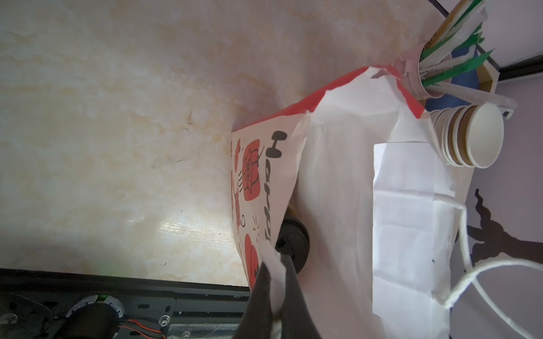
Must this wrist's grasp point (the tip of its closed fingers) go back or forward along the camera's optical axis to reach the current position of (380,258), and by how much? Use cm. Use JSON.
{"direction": "forward", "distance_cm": 7.9}

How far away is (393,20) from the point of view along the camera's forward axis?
0.434 meters

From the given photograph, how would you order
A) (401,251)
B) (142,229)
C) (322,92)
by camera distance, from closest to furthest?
(322,92)
(401,251)
(142,229)

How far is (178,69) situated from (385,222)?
1.077 ft

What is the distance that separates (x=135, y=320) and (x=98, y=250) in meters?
0.114

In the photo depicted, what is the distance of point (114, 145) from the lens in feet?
0.885

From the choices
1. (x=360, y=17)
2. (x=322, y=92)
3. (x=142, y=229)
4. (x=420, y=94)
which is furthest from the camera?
(x=360, y=17)

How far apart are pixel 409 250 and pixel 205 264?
0.303m

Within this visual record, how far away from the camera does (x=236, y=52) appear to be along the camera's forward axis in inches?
12.52

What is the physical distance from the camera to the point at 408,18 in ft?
1.476

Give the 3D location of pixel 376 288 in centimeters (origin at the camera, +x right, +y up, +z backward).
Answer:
(9.6, -11.1, -17.8)

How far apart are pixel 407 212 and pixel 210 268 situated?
0.313m

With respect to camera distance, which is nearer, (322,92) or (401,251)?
(322,92)

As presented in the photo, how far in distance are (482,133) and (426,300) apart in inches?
10.14

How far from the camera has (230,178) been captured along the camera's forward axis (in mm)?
329

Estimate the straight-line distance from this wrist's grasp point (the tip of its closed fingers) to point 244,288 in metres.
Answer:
0.318

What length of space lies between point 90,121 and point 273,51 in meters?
0.294

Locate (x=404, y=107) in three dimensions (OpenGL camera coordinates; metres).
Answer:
(0.086, 0.034, -0.124)

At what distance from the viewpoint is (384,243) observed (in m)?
0.171

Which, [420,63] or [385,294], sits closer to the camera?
[385,294]

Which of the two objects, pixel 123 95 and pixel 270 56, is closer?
pixel 123 95

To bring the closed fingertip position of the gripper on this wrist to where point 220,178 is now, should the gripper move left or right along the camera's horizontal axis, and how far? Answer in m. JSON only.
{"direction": "left", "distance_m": 0.091}

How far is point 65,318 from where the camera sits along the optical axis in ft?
0.890

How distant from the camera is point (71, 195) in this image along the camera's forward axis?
10.15 inches

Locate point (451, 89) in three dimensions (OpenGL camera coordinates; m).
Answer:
(0.286, 0.110, -0.305)

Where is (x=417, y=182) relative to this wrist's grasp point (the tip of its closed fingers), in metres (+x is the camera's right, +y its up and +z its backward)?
(0.110, 0.036, -0.050)

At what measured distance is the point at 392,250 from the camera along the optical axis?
16.7cm
